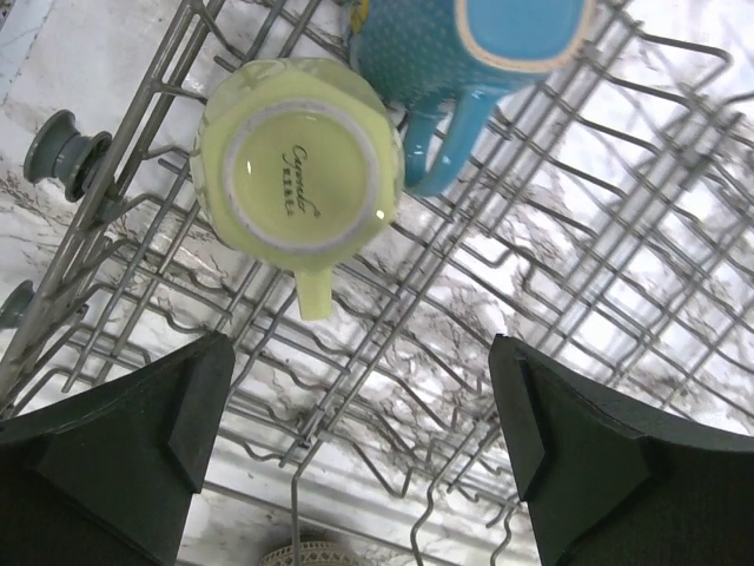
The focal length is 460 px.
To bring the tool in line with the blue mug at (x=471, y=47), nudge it right.
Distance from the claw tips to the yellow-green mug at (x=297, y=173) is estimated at 58mm.
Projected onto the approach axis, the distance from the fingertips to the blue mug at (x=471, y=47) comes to 71mm.
